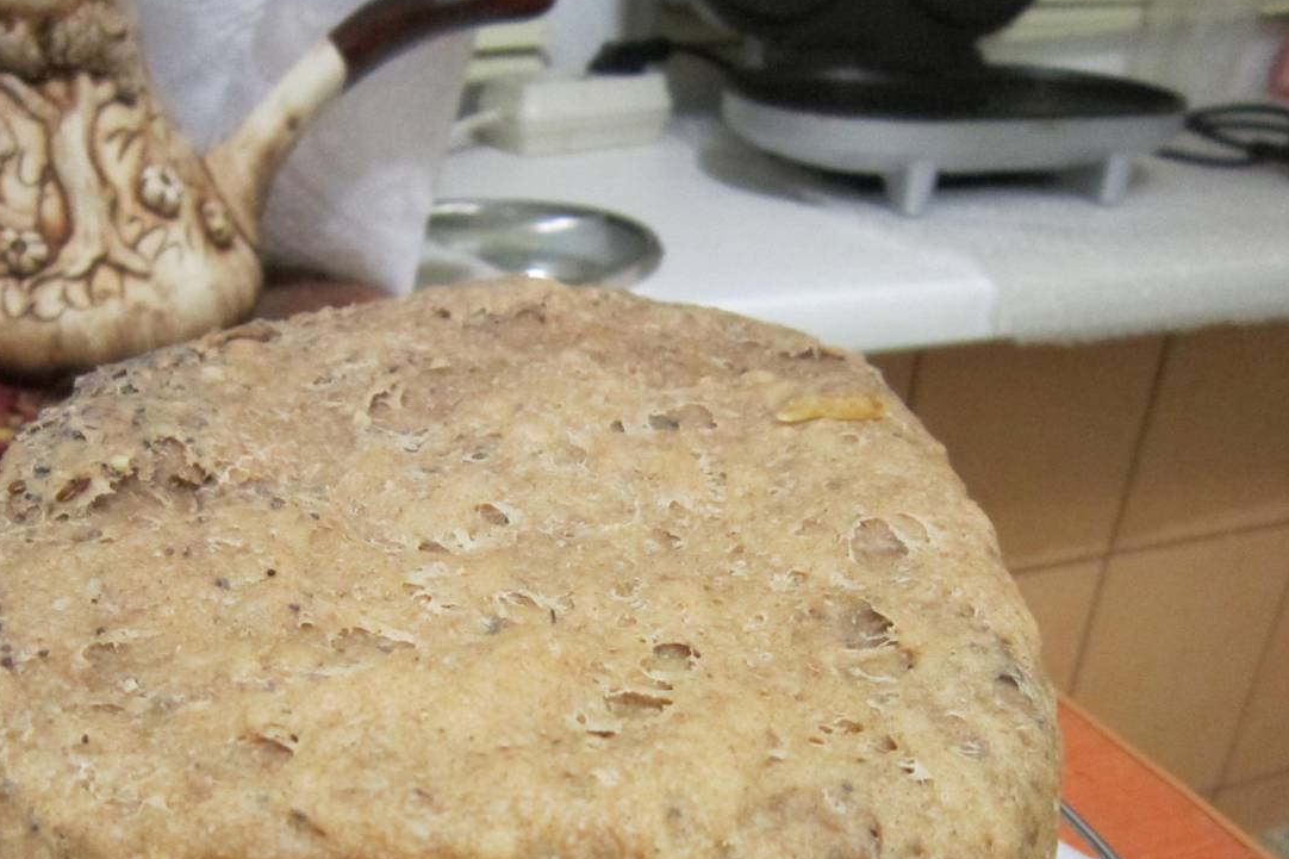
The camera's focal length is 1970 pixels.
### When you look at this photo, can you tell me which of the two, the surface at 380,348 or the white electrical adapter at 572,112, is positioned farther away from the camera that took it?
The white electrical adapter at 572,112

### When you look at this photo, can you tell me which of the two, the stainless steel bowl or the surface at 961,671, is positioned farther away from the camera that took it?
The stainless steel bowl

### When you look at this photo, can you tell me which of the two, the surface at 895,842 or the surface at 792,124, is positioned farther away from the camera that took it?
The surface at 792,124

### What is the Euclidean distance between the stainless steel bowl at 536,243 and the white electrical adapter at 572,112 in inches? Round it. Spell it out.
Six inches

